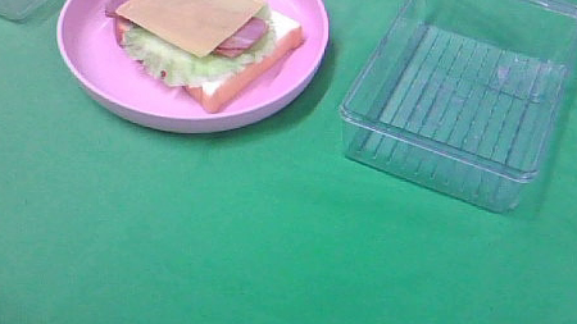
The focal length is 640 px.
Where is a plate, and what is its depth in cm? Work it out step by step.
Location: (101, 67)
Edge pixels: (58, 38), (327, 38)
Size in pixels = 327 − 58 = 269 px
Real size ≈ 19.9 cm
Distance = focal length × real size ÷ size in pixels = 640 × 19.9 ÷ 269 = 47.3 cm
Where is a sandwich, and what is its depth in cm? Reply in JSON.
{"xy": [204, 37], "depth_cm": 47.9}
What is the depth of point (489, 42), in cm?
54.3
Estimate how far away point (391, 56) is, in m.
0.52
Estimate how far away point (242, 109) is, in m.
0.45
